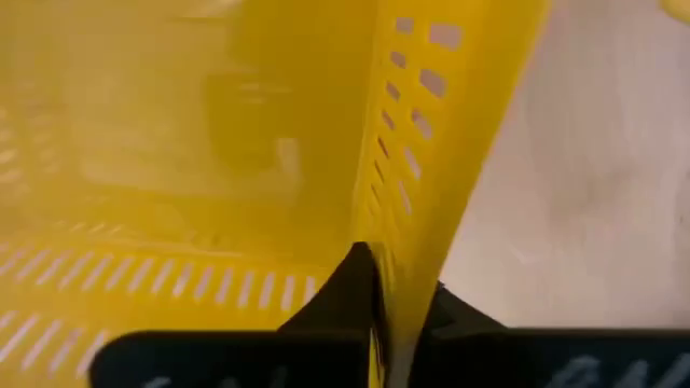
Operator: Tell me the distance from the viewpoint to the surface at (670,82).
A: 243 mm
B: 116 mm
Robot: B
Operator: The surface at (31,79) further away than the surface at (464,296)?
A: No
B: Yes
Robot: A
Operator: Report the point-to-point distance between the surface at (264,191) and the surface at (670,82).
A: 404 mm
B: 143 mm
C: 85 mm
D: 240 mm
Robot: B
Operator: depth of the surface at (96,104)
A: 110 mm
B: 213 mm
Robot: A
